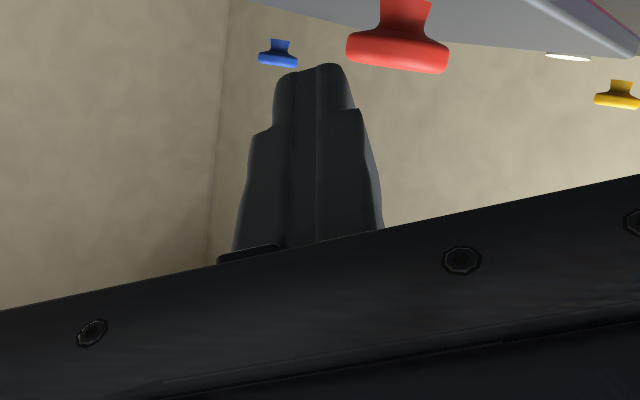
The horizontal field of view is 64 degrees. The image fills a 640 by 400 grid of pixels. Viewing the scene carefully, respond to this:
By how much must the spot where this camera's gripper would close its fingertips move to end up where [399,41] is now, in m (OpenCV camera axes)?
(0.029, -0.025, 0.028)

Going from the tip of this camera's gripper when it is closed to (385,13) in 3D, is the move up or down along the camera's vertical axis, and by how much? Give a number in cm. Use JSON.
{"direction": "up", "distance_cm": 3.9}

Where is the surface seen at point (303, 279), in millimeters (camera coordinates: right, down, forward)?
(-2, 10, 67)

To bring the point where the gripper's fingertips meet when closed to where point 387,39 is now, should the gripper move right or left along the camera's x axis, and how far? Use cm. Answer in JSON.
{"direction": "right", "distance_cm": 2.5}

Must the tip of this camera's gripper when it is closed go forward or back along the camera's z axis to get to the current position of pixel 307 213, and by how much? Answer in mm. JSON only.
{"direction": "back", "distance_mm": 55}

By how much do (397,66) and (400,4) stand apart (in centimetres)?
2.4

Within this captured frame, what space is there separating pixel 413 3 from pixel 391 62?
2.4 cm

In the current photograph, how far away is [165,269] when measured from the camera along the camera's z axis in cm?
652.0

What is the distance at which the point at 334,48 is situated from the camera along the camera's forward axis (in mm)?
5192

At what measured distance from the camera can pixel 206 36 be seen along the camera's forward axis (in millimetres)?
6029

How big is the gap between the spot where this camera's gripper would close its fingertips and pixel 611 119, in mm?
4104

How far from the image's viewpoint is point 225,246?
6657 millimetres

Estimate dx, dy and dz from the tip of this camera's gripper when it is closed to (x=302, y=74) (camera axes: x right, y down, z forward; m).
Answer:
(-0.004, -0.005, -0.009)

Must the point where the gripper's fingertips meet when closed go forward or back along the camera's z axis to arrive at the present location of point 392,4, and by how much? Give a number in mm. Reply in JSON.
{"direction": "forward", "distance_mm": 36}

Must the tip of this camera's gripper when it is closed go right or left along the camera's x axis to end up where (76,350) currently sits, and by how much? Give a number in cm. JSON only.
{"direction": "left", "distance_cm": 3.2}

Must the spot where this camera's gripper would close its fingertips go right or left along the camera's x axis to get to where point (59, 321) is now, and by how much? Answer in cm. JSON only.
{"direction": "left", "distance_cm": 3.7}

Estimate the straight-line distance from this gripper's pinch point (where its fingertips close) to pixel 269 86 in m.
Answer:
5.861

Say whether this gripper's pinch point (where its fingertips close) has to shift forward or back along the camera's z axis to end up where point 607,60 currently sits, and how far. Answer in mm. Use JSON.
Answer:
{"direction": "forward", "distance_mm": 3479}

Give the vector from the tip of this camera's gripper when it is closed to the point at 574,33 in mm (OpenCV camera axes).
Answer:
(175, -84, 199)

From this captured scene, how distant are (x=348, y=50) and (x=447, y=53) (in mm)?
37
